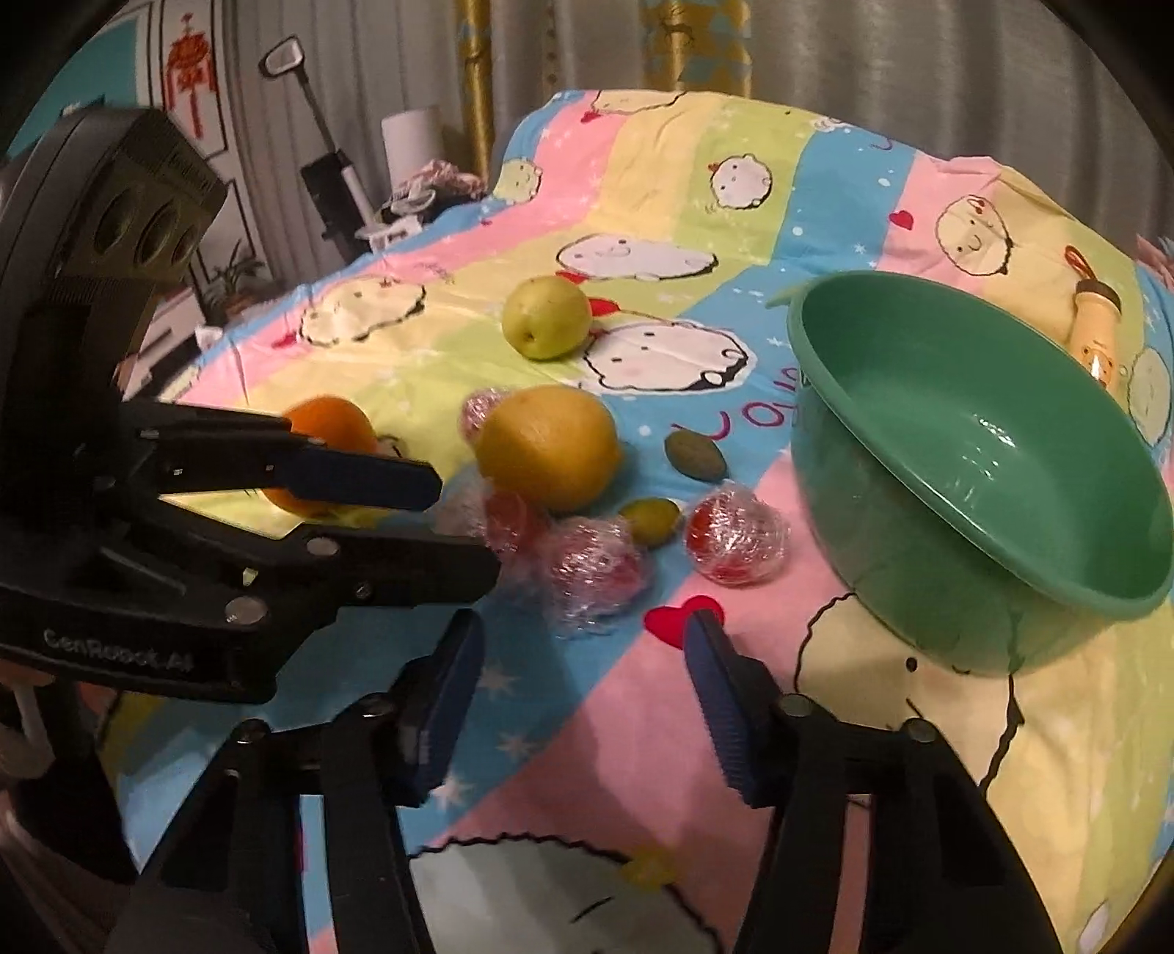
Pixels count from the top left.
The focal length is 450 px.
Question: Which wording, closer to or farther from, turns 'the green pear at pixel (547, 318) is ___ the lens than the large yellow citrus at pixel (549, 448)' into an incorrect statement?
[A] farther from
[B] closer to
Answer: B

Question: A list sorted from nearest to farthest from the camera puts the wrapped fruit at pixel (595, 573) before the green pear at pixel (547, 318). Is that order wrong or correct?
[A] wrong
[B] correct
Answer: B

